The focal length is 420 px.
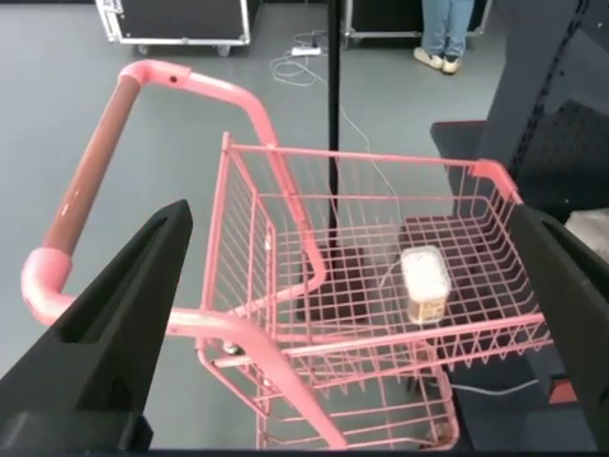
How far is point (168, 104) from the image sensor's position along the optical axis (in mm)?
2109

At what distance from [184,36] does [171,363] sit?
1.874m

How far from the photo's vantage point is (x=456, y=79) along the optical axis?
234.6 cm

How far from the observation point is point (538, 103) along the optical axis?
2.024ft

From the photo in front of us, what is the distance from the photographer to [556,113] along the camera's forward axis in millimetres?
623

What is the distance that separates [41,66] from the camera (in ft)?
7.603

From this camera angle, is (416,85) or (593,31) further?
(416,85)

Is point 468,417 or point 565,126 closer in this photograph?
point 565,126

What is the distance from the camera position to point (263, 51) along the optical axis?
2.499 meters

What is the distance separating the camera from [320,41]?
8.536 feet

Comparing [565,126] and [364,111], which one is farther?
[364,111]

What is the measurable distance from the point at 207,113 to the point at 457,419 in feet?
5.626

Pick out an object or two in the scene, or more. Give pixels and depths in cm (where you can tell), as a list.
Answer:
- pink cart (349, 158)
- shelf (553, 76): 58.5 cm

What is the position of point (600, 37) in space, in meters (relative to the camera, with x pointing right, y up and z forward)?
(0.382, 0.247, 0.524)

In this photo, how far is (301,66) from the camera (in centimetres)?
239.4

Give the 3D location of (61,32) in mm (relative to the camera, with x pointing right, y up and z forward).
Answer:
(-1480, 1195, 2606)

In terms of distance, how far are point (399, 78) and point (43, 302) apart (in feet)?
7.602

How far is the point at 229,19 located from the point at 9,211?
1446 millimetres
